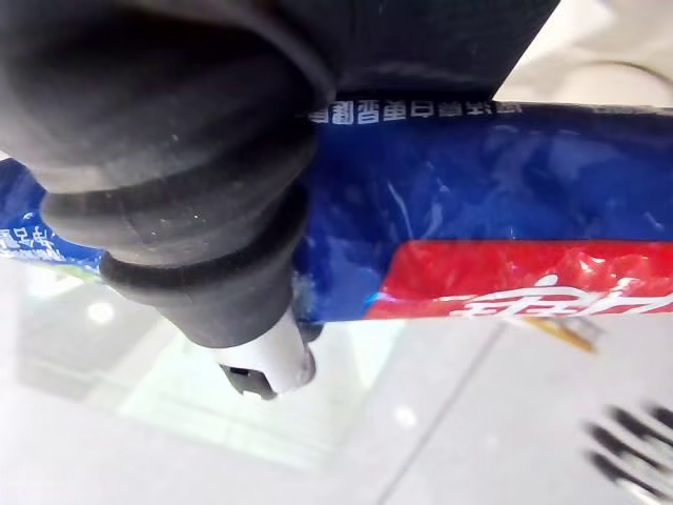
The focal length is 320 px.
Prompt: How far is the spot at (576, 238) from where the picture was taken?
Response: 7.5 cm.

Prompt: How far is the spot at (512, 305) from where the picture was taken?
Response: 8.8 cm.

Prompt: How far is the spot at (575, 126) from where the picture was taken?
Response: 7.6 cm.

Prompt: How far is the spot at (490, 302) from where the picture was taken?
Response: 8.6 cm.

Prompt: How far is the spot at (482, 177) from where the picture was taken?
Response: 7.5 cm.

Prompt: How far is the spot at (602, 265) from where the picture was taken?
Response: 7.6 cm.

